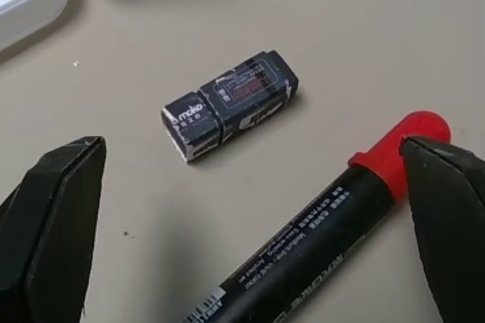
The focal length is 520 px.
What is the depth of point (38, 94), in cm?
17.6
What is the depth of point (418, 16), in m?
0.18
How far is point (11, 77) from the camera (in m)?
0.18
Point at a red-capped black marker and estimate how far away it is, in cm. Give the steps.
Position in the image: (250, 305)
Edges: (291, 220), (337, 268)
Size in the image = sqrt((337 - 291)**2 + (268 - 220)**2) = 66 px
True size ~ 1.8 cm
Depth = focal length * true size / size in the image = 520 * 1.8 / 66 = 14.2 cm
